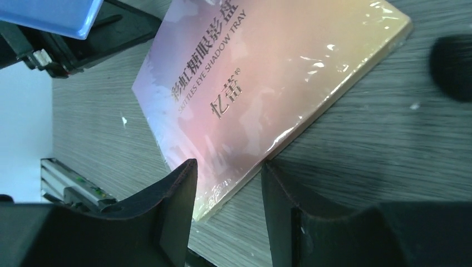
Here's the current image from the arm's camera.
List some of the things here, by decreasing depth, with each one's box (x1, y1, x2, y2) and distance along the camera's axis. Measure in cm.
1. black plastic stand: [0, 0, 161, 78]; 19.2 cm
2. pink eyeshadow palette box: [132, 0, 412, 221]; 15.6 cm
3. black round object: [429, 34, 472, 102]; 9.3 cm

